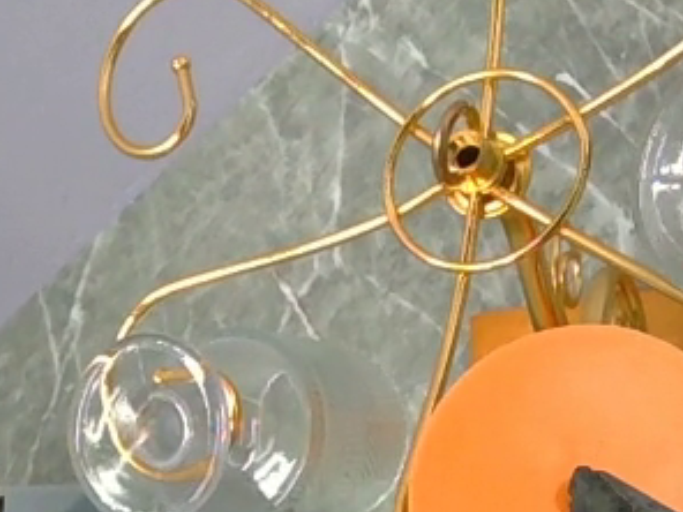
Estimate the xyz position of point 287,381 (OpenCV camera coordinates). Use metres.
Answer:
(-0.017, 0.039, 0.301)

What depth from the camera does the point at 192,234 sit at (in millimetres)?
718

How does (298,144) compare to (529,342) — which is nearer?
(529,342)

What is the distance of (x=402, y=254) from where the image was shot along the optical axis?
25.14 inches

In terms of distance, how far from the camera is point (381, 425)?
34.0 cm

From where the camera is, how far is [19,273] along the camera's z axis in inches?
29.77

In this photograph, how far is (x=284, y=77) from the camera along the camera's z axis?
28.51 inches

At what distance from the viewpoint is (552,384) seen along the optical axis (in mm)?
216

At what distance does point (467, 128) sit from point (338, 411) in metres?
0.103

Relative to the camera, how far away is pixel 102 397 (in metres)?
0.280

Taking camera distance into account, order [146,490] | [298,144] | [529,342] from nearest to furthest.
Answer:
1. [529,342]
2. [146,490]
3. [298,144]

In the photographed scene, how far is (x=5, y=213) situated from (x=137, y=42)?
0.518 feet

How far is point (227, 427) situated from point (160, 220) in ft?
1.563

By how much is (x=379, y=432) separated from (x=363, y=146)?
0.362 metres

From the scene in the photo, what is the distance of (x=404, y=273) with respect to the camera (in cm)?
63.3

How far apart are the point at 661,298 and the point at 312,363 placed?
0.948 ft

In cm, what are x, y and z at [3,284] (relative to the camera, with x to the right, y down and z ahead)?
(-25.8, 2.3, 75.7)

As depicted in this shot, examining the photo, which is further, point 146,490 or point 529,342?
point 146,490

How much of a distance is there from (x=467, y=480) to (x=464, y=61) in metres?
0.482

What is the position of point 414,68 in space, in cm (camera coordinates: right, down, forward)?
(4.8, -12.2, 67.7)

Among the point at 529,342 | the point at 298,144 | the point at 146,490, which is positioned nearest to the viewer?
the point at 529,342

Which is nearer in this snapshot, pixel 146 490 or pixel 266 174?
pixel 146 490

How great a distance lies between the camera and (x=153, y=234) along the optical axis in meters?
0.734
